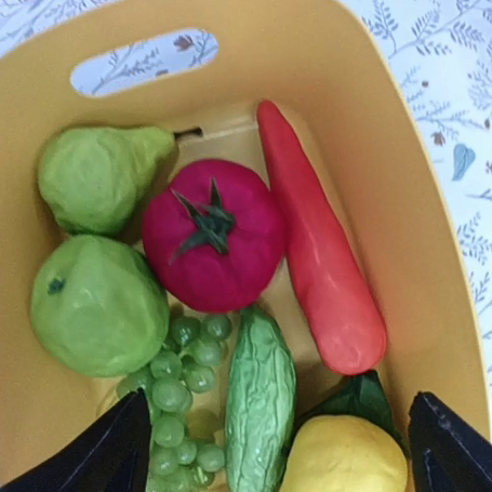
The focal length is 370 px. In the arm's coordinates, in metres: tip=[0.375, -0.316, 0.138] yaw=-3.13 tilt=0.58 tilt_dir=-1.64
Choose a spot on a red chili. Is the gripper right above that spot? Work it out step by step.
Red chili: pixel (331, 289)
Going straight down, the gripper lands at: (270, 346)
Gap right in the image: about 0.033 m
Gap up in the image: about 0.032 m
Image right, in the arm's axes = (cos(yaw), sin(yaw)) = (cos(-3.13), sin(-3.13)) = (-1.000, -0.012)
Image up, in the arm's axes = (-sin(yaw), cos(yaw)) = (0.012, -1.000)
Move = gap right * image right + gap up * image up = 0.033 * (-1.000, -0.012) + 0.032 * (0.012, -1.000) = (-0.033, -0.032) m
Target = tip + move = (0.375, -0.316) + (-0.033, -0.032) = (0.342, -0.348) m
Length of the move = sqrt((-0.033)^2 + (-0.032)^2) = 0.046 m
Lined up (within 0.02 m)? 0.046 >= 0.02, so no
